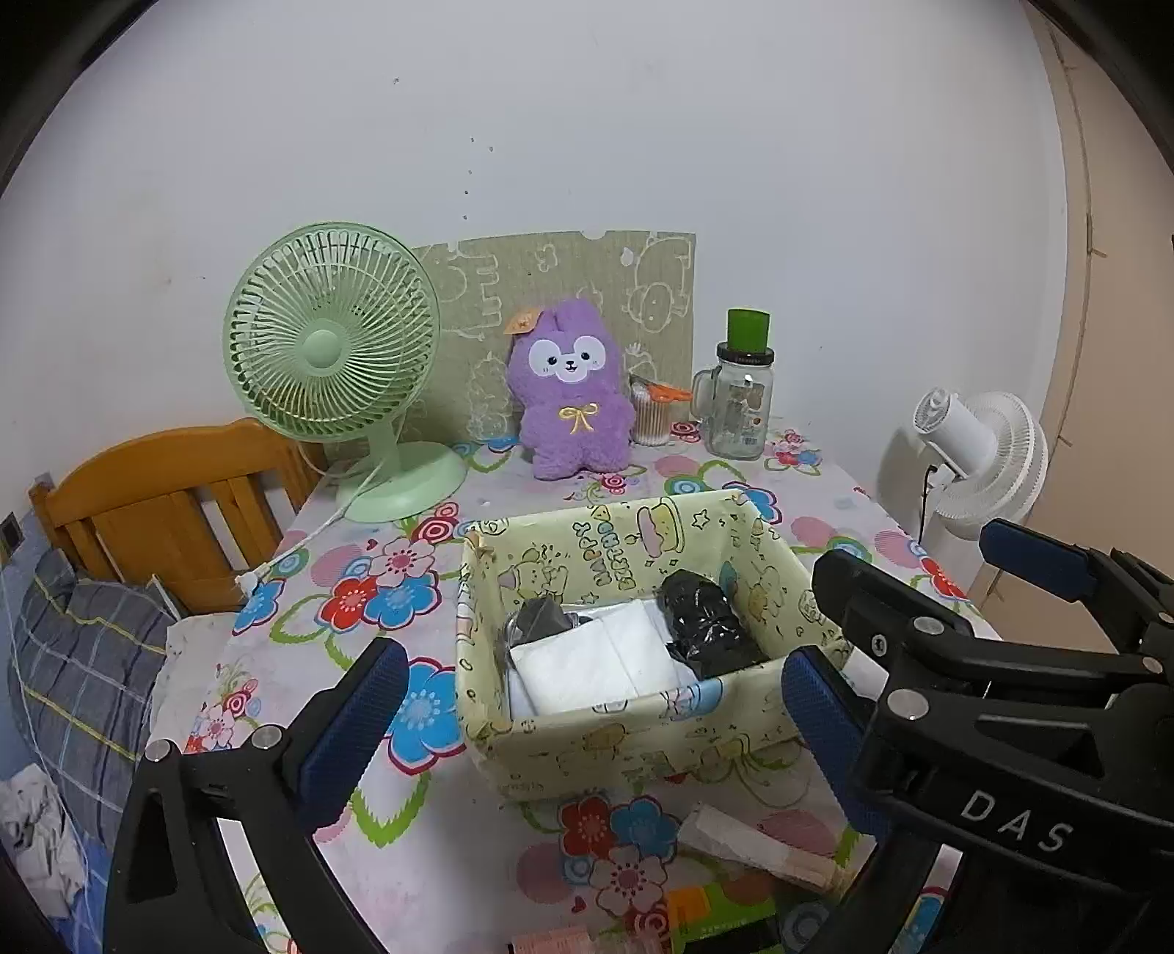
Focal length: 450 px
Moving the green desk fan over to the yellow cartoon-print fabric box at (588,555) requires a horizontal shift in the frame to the right.
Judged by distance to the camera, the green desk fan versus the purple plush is closer.
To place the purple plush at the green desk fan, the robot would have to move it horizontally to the left in the image.
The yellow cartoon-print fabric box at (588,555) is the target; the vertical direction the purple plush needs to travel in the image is down.
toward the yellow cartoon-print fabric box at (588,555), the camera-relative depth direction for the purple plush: closer
